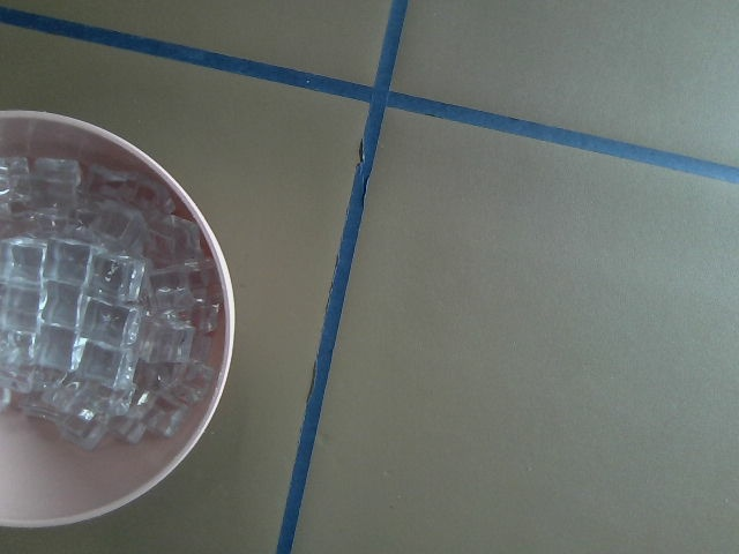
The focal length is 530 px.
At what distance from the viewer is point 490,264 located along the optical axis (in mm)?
356

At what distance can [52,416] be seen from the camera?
1.031 ft

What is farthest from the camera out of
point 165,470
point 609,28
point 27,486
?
point 609,28

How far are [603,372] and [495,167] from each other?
0.16 m

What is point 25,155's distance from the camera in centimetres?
29.2

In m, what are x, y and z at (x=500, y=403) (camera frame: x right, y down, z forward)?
(0.088, 0.087, 0.362)

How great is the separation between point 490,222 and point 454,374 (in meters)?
0.10

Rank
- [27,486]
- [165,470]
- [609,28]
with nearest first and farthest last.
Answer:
[165,470] → [27,486] → [609,28]

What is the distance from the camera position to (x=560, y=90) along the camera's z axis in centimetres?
35.0

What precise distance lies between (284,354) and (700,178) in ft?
0.99

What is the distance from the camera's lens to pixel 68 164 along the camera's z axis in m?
0.30

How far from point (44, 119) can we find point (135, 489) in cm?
18.6

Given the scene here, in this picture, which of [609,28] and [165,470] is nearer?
[165,470]

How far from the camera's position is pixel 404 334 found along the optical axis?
1.173ft

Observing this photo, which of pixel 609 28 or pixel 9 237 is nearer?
pixel 9 237

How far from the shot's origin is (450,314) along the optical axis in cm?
35.8

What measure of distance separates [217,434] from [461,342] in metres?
0.17

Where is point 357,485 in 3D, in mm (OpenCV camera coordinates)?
(-9, 143, 363)

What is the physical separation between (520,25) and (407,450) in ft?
0.95

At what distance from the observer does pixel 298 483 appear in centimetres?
36.2

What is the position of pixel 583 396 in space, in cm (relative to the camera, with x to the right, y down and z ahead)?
(14.5, 8.3, 36.3)

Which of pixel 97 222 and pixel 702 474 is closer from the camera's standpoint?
pixel 97 222

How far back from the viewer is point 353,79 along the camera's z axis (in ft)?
1.14
